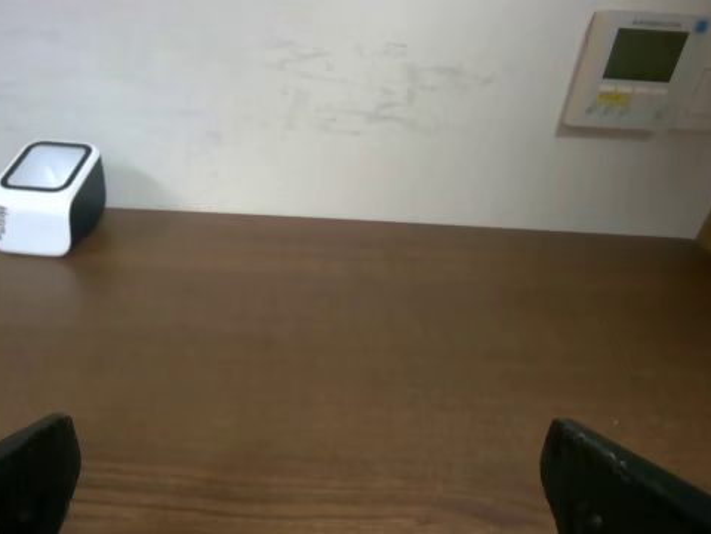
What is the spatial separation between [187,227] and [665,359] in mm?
503

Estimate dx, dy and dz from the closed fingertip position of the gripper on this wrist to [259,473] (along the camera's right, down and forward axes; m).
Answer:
(-0.048, 0.089, 0.189)

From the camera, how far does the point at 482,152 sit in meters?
0.614

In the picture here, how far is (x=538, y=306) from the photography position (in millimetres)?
502

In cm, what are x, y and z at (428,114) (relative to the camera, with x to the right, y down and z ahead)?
(8.6, -18.2, 58.5)

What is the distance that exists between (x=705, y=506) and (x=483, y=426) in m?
0.294

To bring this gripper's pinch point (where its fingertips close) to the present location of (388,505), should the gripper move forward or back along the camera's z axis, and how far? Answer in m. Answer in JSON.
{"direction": "forward", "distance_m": 0.185}

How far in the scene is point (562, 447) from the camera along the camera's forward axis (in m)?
0.092

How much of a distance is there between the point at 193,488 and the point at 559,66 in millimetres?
573

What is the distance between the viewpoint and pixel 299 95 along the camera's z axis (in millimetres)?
558

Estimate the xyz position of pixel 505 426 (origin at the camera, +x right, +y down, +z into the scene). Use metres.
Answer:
(0.104, 0.112, 0.348)

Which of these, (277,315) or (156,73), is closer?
(277,315)

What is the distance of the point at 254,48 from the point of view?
52.7 centimetres

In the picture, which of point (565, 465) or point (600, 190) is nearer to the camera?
point (565, 465)

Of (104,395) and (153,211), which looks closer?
(104,395)

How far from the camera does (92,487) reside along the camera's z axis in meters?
0.259

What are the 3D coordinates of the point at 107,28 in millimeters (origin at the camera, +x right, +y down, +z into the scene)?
(-272, -262, 499)

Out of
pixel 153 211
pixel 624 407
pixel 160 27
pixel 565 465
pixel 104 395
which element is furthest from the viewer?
pixel 153 211

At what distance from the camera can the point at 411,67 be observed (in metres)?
0.556

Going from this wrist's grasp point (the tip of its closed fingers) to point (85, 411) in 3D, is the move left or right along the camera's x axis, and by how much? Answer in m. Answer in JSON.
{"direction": "left", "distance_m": 0.171}

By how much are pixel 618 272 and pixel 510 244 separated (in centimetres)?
12.3

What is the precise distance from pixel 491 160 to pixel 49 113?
0.540 meters

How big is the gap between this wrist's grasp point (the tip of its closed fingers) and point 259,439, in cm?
23.1

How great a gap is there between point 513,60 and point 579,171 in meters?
0.173

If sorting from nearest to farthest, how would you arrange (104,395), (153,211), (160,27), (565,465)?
(565,465) → (104,395) → (160,27) → (153,211)

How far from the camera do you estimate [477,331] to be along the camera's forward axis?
447 millimetres

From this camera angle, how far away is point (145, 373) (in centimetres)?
34.4
